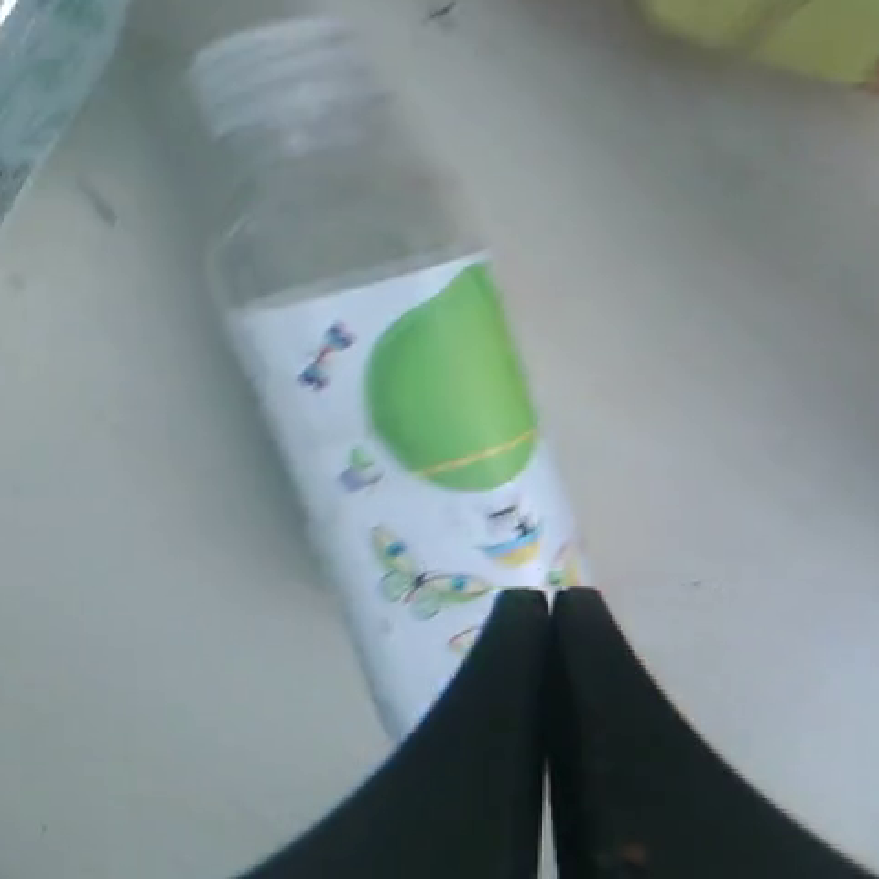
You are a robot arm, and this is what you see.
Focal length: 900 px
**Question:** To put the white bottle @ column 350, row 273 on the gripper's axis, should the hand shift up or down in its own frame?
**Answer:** Up

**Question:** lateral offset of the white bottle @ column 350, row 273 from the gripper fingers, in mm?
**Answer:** Left by 41 mm

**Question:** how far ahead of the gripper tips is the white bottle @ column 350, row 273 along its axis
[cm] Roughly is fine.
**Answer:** 9 cm

